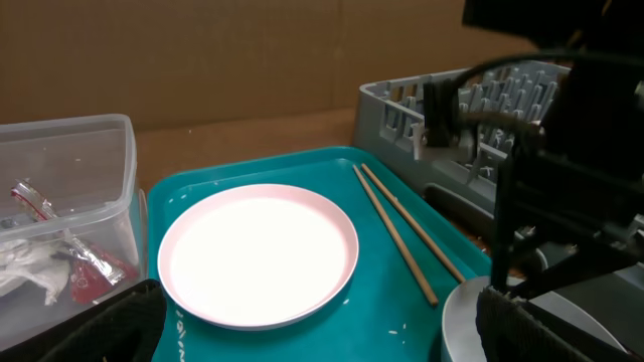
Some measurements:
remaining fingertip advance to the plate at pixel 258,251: 19.0 centimeters.
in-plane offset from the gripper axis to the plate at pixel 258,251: Left by 6.4 centimeters, then down by 13.3 centimeters.
